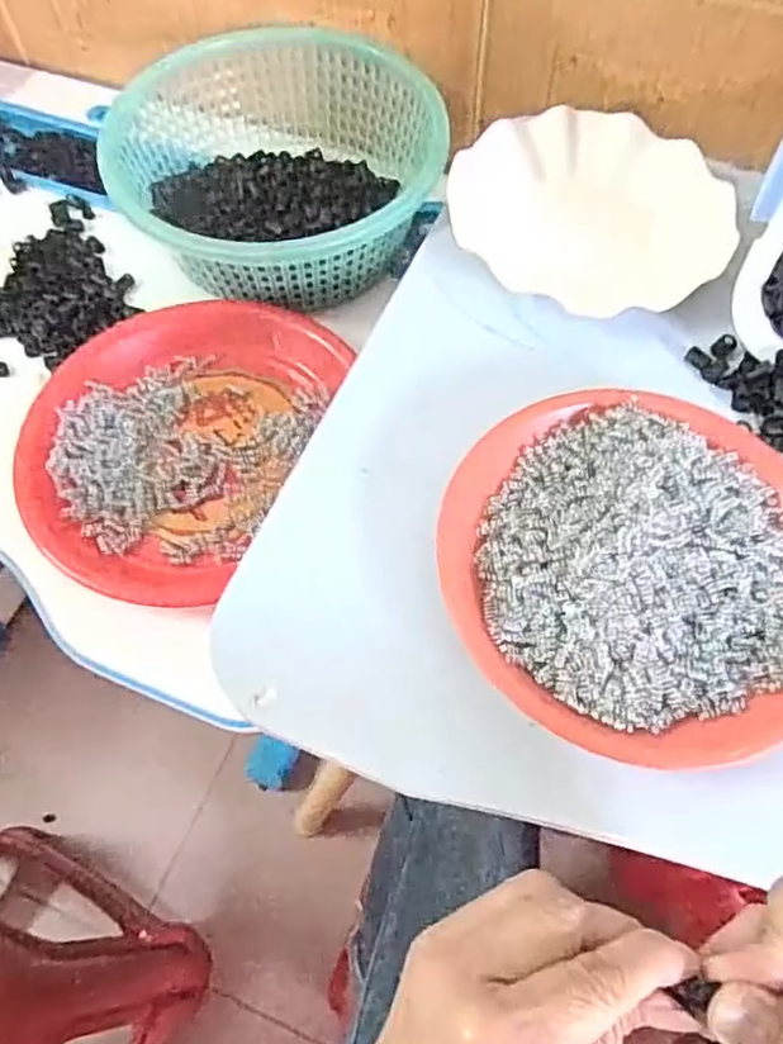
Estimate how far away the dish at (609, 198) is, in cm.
50.1
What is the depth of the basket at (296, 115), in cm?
56.4
